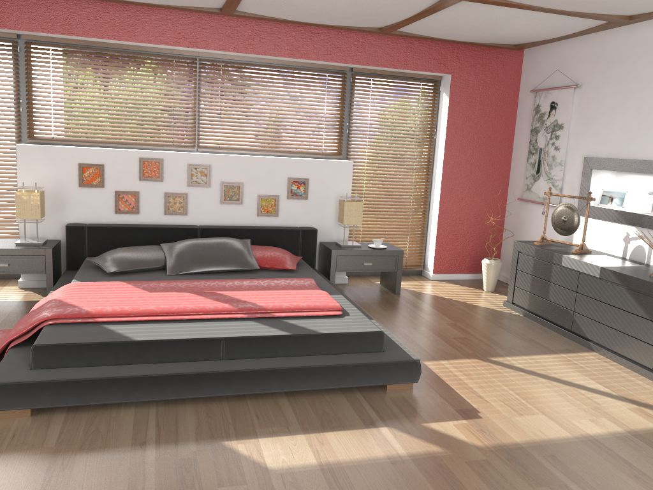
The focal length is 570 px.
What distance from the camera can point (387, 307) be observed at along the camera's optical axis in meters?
4.85

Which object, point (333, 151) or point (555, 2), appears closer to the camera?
point (555, 2)

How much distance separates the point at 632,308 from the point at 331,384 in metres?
2.15

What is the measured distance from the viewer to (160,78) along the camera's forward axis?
512 cm

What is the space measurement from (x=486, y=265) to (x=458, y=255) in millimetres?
514

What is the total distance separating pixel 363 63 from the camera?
5365 mm

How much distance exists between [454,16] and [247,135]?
2183 millimetres

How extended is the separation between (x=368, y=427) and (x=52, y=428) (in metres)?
1.47

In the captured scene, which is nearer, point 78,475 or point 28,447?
point 78,475

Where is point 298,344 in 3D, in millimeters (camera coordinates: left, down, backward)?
(157, 551, -3120)

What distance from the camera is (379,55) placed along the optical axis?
17.7 ft

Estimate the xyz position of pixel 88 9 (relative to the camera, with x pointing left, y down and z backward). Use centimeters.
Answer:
(196, -194, -465)

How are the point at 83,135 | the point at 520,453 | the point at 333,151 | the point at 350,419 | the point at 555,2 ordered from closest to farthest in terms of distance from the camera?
the point at 520,453, the point at 350,419, the point at 555,2, the point at 83,135, the point at 333,151

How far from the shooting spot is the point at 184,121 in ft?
17.1

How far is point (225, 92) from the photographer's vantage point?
5299mm

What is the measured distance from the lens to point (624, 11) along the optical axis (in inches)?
154

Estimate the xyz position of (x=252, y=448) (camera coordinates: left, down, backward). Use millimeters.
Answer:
(330, 905, -2513)

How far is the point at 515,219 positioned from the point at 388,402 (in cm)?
350

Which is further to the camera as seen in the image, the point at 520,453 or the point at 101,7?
the point at 101,7

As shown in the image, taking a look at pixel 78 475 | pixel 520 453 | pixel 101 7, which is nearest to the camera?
pixel 78 475

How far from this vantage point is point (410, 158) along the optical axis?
5857mm

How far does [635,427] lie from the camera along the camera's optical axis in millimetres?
2929

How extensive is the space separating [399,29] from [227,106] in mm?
1707
